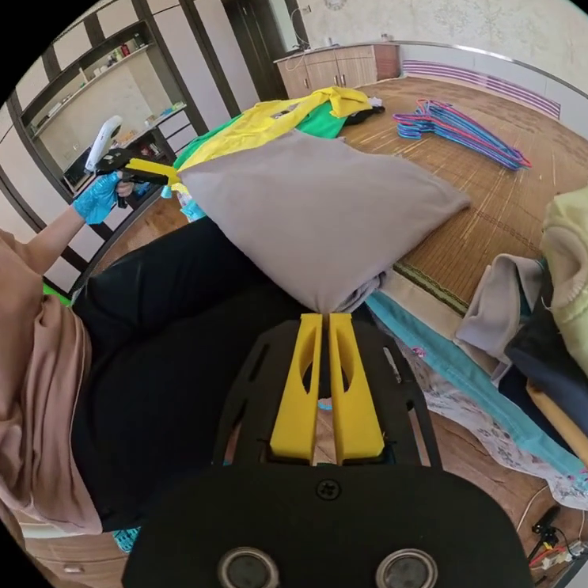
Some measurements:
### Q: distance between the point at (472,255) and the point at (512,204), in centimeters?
23.3

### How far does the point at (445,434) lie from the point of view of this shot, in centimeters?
60.6

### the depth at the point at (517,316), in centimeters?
17.7

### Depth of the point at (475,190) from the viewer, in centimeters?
35.5

